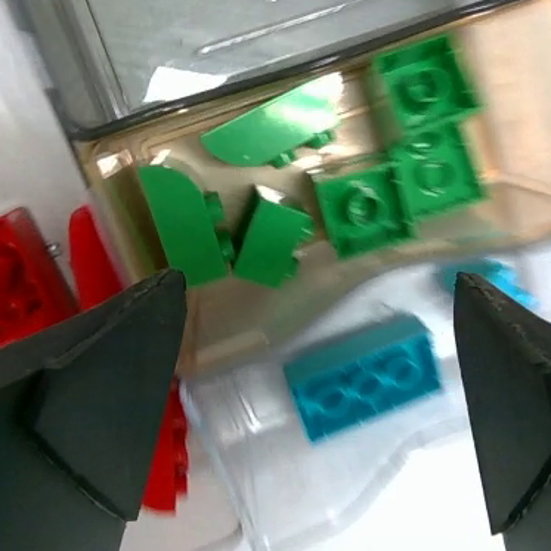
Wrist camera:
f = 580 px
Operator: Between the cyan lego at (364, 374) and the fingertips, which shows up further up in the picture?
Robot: The fingertips.
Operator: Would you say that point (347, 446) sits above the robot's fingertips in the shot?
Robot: No.
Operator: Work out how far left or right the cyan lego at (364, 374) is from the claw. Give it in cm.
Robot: Right 1.6 cm.
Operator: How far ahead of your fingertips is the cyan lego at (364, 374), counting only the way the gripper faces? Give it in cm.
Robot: About 2.4 cm.
